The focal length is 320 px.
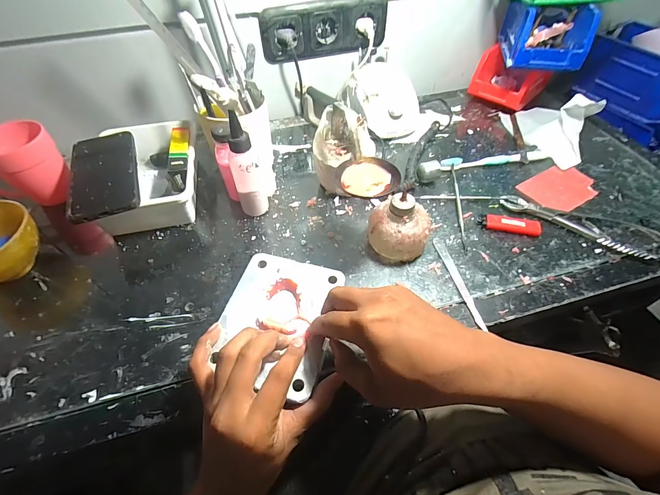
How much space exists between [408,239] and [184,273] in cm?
27.8

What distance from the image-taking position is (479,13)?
0.609 meters

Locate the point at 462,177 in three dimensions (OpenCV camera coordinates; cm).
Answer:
(20.8, -11.0, 50.9)

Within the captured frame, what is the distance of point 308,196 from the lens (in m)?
0.485

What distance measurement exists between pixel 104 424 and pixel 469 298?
392mm

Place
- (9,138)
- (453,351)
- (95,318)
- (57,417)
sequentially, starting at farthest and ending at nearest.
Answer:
1. (9,138)
2. (95,318)
3. (57,417)
4. (453,351)

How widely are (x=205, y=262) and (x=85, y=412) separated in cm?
18.8

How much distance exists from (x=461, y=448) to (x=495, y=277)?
0.199 meters

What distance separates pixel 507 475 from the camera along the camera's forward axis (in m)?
0.259

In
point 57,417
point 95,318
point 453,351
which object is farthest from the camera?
point 95,318

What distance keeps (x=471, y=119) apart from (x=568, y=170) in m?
0.192

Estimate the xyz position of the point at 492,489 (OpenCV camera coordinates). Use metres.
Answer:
(0.127, 0.188, 0.252)

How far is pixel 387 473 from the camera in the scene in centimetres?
29.1

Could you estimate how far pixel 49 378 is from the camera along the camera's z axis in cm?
32.4

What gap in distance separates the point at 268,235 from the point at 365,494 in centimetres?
30.4

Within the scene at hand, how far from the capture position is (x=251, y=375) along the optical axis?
25.8cm

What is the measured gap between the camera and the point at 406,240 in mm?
380

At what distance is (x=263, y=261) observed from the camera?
368mm

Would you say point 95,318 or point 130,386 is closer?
point 130,386

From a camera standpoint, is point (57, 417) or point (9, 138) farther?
point (9, 138)

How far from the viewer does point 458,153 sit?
1.764ft

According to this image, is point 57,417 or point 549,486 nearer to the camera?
point 549,486

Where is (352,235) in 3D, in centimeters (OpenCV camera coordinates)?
(3.0, -1.6, 43.7)
